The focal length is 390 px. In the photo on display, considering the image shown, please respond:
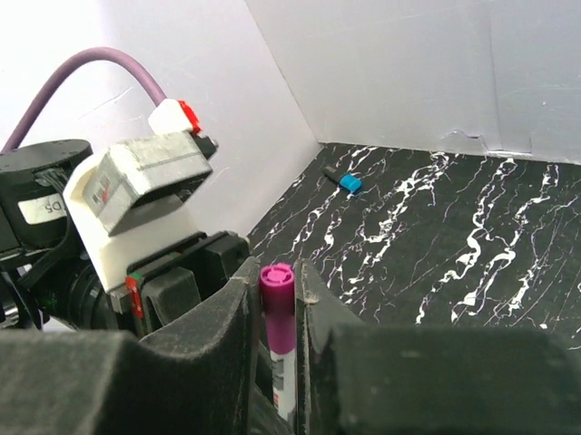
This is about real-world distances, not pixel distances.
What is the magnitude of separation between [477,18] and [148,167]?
50.1cm

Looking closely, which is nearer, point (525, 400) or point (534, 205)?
point (525, 400)

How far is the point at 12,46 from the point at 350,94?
514 millimetres

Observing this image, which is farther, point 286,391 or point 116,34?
point 116,34

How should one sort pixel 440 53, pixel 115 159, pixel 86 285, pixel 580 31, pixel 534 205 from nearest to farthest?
pixel 115 159
pixel 86 285
pixel 580 31
pixel 534 205
pixel 440 53

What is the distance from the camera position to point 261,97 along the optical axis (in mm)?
772

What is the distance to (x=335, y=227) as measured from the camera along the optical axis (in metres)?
0.658

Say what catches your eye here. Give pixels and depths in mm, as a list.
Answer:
- pen cap [278,308]: 134 mm

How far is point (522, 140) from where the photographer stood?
1.864 feet

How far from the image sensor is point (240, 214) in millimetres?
780

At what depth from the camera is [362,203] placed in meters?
0.670

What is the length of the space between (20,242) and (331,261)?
17.72 inches

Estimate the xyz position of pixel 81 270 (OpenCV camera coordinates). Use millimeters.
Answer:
(-123, 31, 232)

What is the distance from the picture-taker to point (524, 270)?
457mm

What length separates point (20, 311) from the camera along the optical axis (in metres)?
0.221

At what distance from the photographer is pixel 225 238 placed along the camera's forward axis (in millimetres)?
211

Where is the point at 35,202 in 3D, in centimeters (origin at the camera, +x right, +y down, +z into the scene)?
(-13.2, -0.8, 20.5)

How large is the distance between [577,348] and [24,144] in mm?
692
